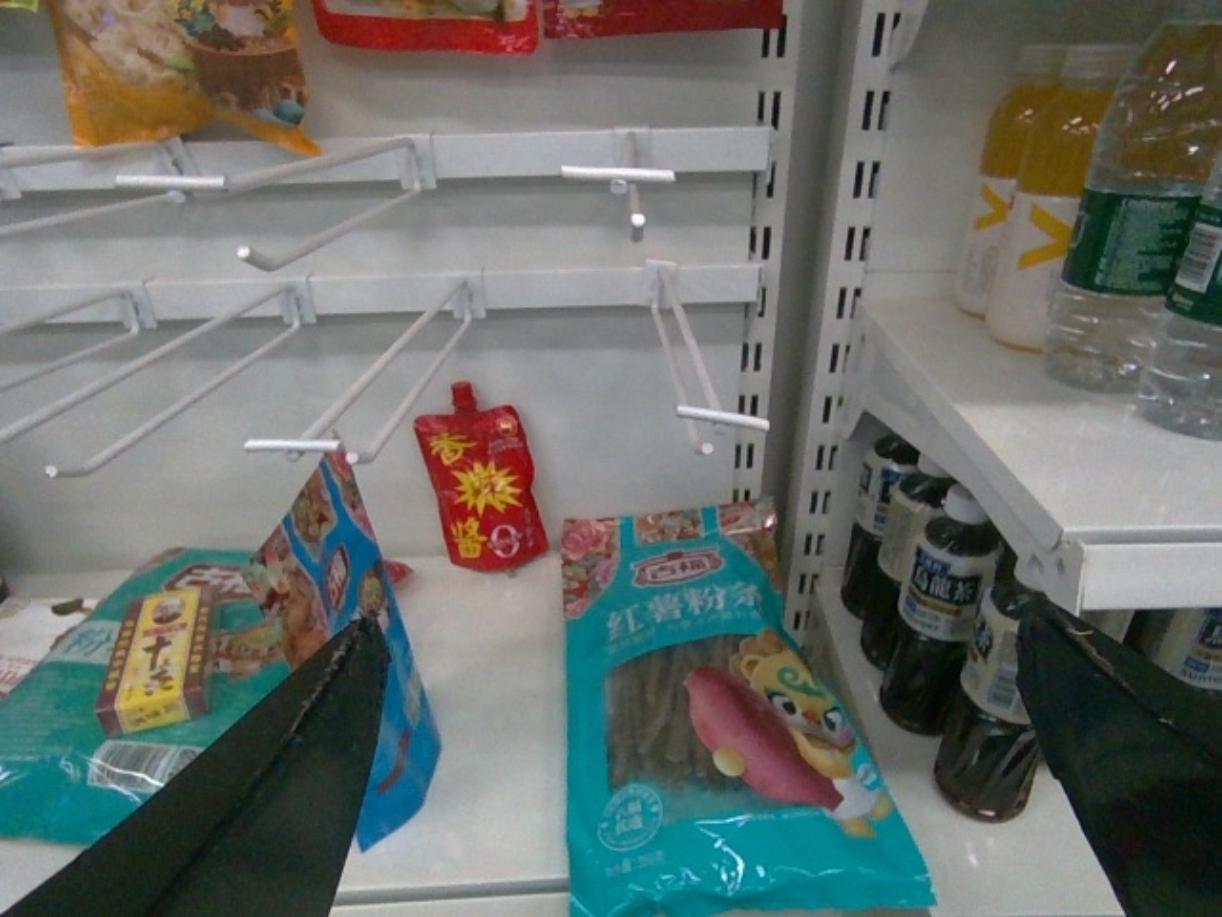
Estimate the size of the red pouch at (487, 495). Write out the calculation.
Real span ≈ 17.9 cm
Edges: (457, 382), (507, 568)
Span in the image = √((507 - 457)² + (568 - 382)²) = 193 px
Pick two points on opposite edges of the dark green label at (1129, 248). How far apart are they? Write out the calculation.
Real span ≈ 5.2 cm
Edges: (1126, 292), (1133, 195)
Span in the image = √((1133 - 1126)² + (292 - 195)²) = 97 px
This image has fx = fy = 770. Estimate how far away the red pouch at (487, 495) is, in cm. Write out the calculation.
Depth = focal length · real span / span in the image = 770 · 17.9 / 193 = 71.4 cm
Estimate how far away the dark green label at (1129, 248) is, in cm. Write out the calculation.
Depth = focal length · real span / span in the image = 770 · 5.2 / 97 = 41.3 cm
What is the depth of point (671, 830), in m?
0.446
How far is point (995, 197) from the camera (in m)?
0.543
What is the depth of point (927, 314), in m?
0.610
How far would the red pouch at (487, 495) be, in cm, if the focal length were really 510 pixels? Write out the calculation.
Depth = focal length · real span / span in the image = 510 · 17.9 / 193 = 47.3 cm
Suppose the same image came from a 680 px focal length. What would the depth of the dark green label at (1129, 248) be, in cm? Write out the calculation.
Depth = focal length · real span / span in the image = 680 · 5.2 / 97 = 36.5 cm
